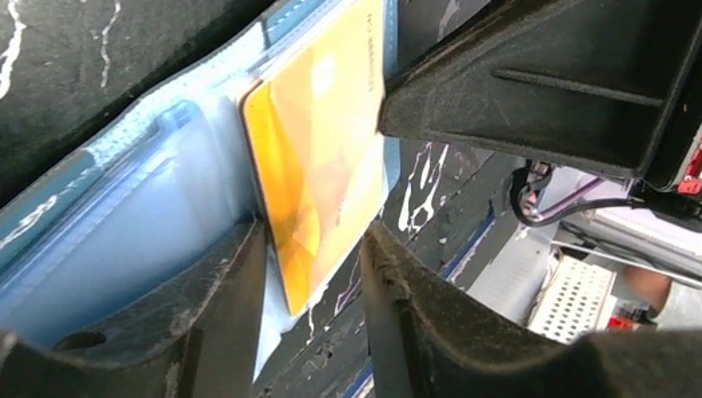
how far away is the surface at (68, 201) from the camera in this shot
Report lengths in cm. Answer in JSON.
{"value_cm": 9.2}

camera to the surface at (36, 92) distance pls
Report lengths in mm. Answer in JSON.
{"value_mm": 85}

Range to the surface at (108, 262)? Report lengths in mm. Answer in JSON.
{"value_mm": 100}

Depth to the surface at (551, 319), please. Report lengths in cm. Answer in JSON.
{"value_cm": 85.8}

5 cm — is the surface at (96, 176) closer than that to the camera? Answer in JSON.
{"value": false}

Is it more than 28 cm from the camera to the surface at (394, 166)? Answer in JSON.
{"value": false}

